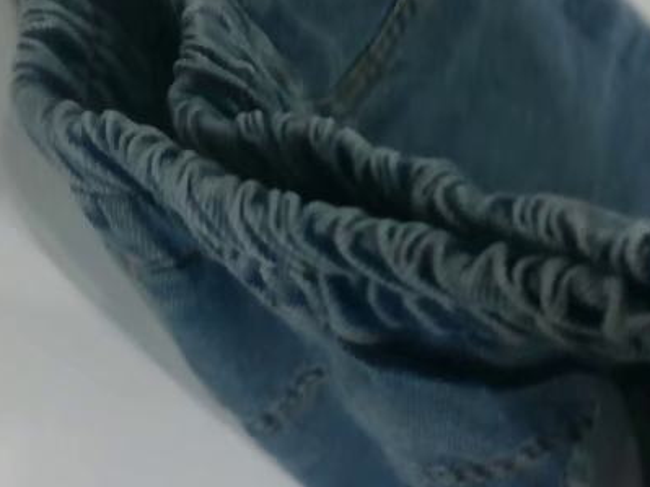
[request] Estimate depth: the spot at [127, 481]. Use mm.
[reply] 308
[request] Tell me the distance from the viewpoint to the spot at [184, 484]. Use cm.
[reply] 32.3
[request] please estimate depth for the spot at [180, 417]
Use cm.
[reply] 31.6
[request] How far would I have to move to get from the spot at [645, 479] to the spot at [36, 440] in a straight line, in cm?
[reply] 22.1
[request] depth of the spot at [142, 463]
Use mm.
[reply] 310
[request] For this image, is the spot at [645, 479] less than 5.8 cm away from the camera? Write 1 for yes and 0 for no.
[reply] 0
